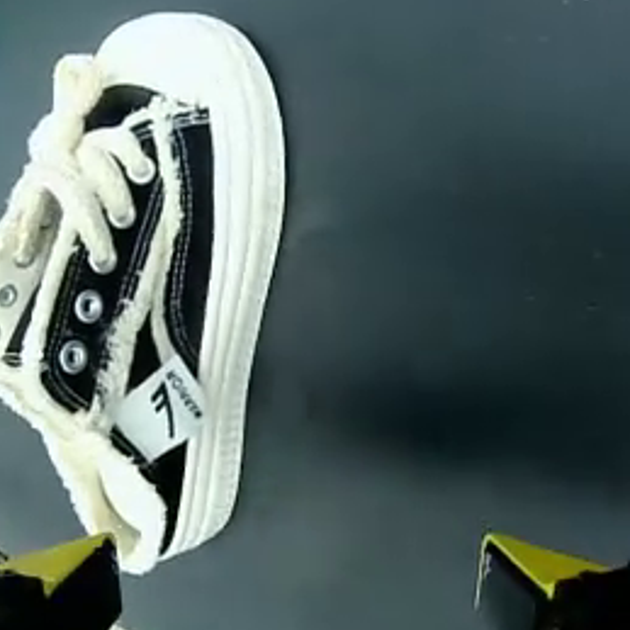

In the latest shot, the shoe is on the left.
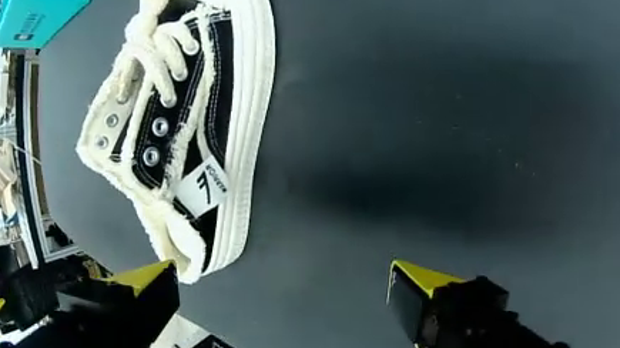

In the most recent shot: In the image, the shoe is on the left.
